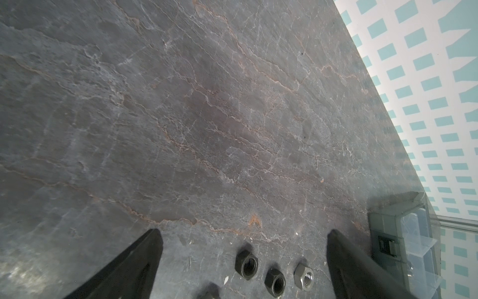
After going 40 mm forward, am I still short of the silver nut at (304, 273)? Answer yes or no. yes
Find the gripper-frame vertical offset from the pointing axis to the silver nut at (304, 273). You'd move 141 mm down.
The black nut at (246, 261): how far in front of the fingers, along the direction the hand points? That'd be 39 mm.
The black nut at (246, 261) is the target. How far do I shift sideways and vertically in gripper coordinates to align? You'd move 6 mm right and 84 mm down.
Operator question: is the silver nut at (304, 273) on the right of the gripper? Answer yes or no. yes
